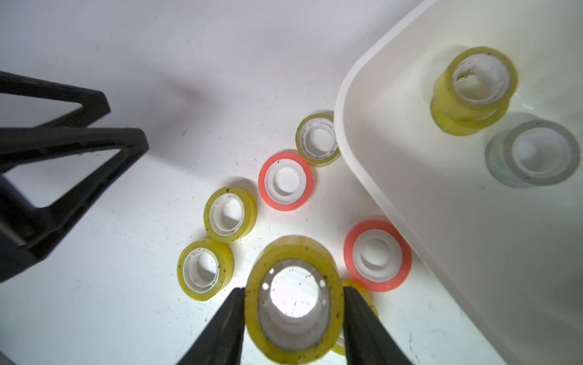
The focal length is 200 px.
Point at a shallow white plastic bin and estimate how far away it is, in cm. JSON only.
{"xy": [496, 238], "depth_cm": 16.3}
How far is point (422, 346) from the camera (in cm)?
16.5
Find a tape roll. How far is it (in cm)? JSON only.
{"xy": [292, 340], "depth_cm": 8.2}
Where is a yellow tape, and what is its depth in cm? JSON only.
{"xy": [223, 233], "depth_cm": 18.4}
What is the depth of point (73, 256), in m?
0.227
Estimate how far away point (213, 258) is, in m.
0.183
